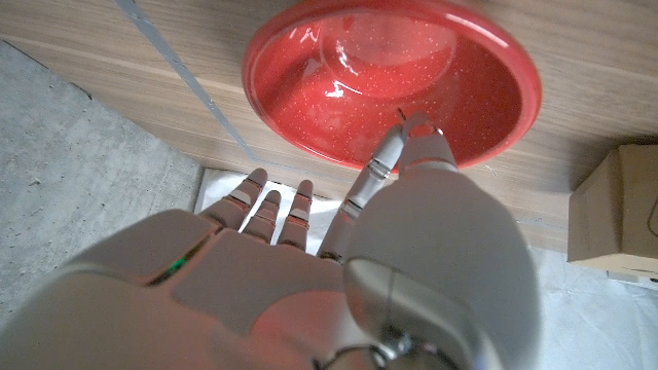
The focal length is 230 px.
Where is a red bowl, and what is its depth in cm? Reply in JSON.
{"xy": [353, 60], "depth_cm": 17.1}
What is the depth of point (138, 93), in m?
0.312
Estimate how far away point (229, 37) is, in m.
0.177
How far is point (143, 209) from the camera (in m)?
0.516
